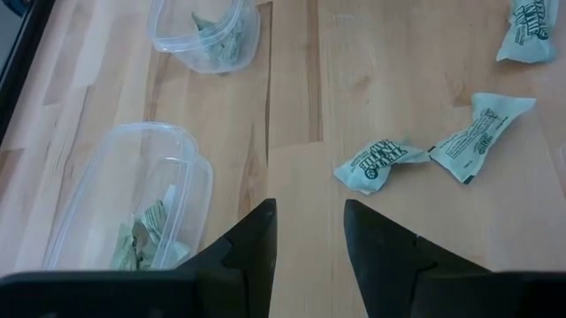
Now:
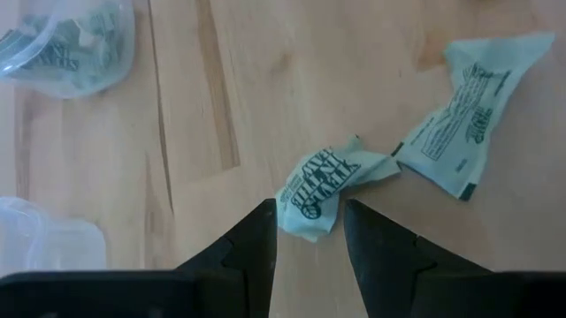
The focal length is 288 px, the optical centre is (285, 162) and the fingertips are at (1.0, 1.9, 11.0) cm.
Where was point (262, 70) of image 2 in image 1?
[349, 83]
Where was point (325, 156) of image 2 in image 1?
[387, 143]
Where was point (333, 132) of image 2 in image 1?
[392, 131]
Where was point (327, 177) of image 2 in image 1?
[386, 154]
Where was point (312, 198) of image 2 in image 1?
[374, 165]
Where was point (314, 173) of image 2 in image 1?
[378, 151]
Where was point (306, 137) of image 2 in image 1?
[373, 131]
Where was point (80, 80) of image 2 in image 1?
[211, 62]
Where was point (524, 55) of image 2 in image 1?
[517, 109]
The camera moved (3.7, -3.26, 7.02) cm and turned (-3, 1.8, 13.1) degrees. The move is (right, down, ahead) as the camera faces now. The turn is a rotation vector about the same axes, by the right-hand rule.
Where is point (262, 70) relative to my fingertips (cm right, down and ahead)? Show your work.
Same point in image 1: (349, 83)
Lens distortion: small
Corrected for the turn = (349, 83) rotated by (3, -1.8, -13.1) degrees = (319, 55)
Parallax in x = 319 − 262 = 57 px
Pixels from centre = 319 − 285 = 34 px
Depth = (focal length × move right − pixels from centre × move ahead) ÷ parallax = (288 × 3.7 − 34 × 7.02) ÷ 57 = (1065.6 − 238.68) ÷ 57 = 826.92 ÷ 57 = 14.5 cm
Right of the camera = (x − centre x) × depth ÷ focal length = (262 − 285) × 14.5 ÷ 288 = -1.2 cm
Down from the camera = (y − centre y) × depth ÷ focal length = (70 − 162) × 14.5 ÷ 288 = -4.6 cm
From the fingertips = (right, down, depth) − fingertips = (-1.2, -4.6, 14.5) − (1.0, 1.9, 11.0) = (-2.2, -6.5, 3.5) cm
Between the fingers? no
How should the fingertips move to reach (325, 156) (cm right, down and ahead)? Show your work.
Same point in image 1: (387, 143)
Lens distortion: small
Corrected for the turn = (387, 143) rotated by (3, -1.8, -13.1) degrees = (369, 107)
Parallax in y = 107 − 156 = -49 px
Pixels from centre = 107 − 162 = -55 px
Depth = (focal length × move down − pixels from centre × move ahead) ÷ parallax = (288 × (-3.26) − (-55) × 7.02) ÷ (-49) = (-938.88 − (-386.1)) ÷ (-49) = -552.78 ÷ (-49) = 11.3 cm
Right of the camera = (x − centre x) × depth ÷ focal length = (325 − 285) × 11.3 ÷ 288 = 1.6 cm
Down from the camera = (y − centre y) × depth ÷ focal length = (156 − 162) × 11.3 ÷ 288 = -0.2 cm
From the fingertips = (right, down, depth) − fingertips = (1.6, -0.2, 11.3) − (1.0, 1.9, 11.0) = (0.6, -2.1, 0.3) cm
Between the fingers? no
